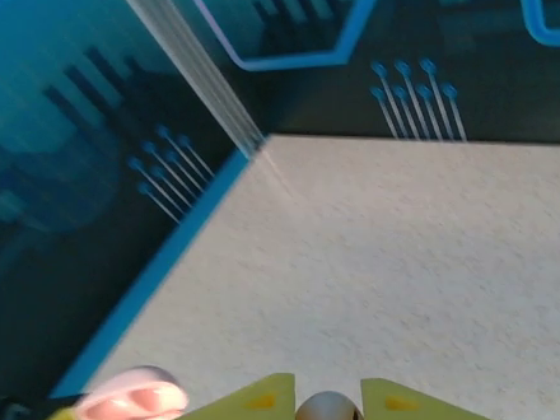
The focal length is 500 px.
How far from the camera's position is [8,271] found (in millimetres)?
714

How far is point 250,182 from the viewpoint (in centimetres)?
86.6

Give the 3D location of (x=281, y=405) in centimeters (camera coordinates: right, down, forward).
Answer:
(0.0, 3.1, 7.8)

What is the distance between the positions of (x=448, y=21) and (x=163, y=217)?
0.56 meters

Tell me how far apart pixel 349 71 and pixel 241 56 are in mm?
202

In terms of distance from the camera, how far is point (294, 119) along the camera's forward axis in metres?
0.87

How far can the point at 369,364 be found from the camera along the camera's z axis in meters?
0.53

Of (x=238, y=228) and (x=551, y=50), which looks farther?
(x=238, y=228)

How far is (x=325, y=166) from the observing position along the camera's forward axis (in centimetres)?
79.4

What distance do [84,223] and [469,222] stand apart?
0.56 metres

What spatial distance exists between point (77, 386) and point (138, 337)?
0.385 feet

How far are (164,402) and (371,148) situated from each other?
61.5 cm

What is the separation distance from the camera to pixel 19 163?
0.71m

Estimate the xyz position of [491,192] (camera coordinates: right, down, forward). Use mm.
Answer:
(261, -21, 593)

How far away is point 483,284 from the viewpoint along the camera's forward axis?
1.706ft

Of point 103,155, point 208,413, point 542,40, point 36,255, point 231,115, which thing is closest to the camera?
point 208,413

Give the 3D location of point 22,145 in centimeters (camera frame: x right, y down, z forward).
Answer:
(-34.9, -8.7, 70.8)

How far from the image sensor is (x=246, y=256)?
74.4 cm

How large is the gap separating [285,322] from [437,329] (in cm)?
19.3

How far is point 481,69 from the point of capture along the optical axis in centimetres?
57.5

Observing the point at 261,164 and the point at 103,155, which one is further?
the point at 261,164

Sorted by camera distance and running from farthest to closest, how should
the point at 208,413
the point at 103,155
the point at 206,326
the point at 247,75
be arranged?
the point at 247,75
the point at 103,155
the point at 206,326
the point at 208,413

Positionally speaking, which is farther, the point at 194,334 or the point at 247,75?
the point at 247,75
